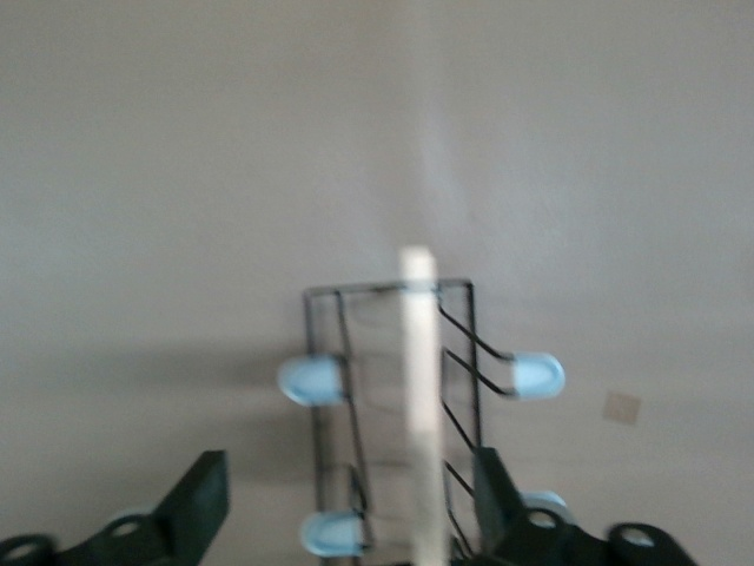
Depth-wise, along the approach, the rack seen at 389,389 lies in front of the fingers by 0.198 m.
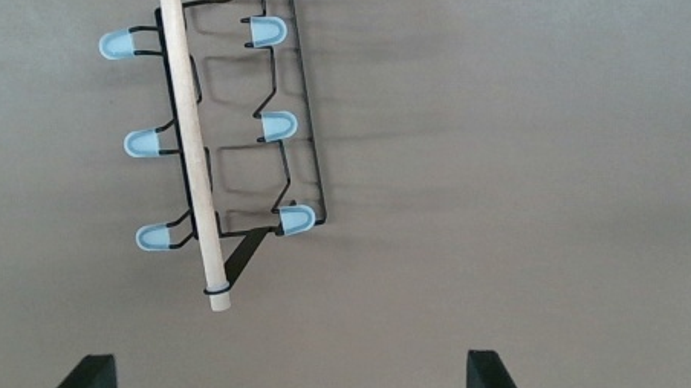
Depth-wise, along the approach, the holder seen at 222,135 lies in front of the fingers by 0.416 m.
